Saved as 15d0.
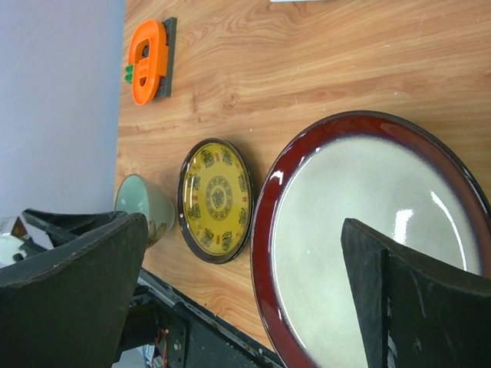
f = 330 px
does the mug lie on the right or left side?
Left
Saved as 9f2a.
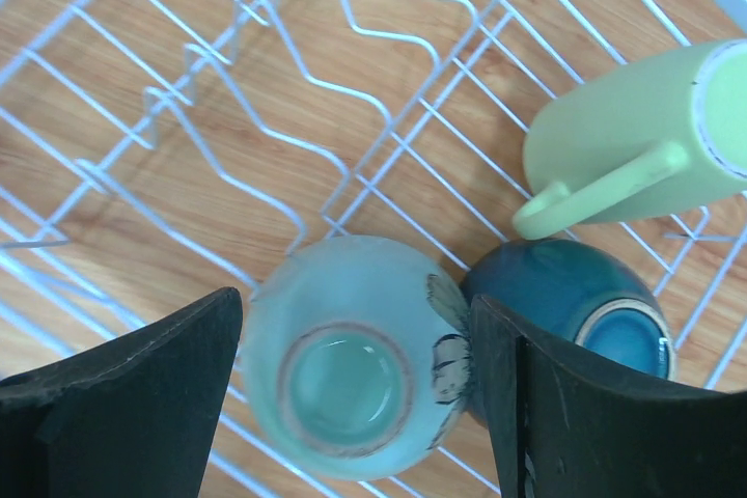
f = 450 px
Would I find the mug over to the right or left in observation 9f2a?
Right
